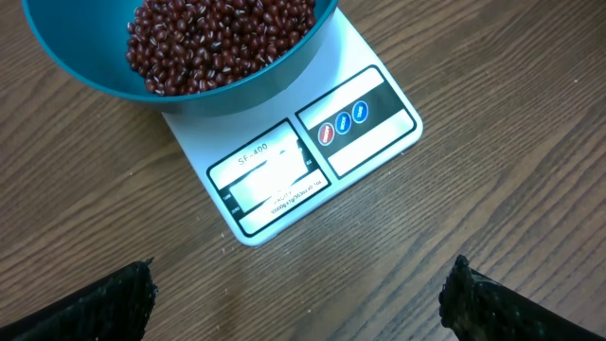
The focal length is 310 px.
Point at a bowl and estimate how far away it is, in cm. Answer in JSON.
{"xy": [79, 26], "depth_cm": 17.4}
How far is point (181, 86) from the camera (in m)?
0.191
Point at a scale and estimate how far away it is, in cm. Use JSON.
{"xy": [278, 155], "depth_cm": 21.2}
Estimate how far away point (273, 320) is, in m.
0.208
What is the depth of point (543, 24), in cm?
24.0
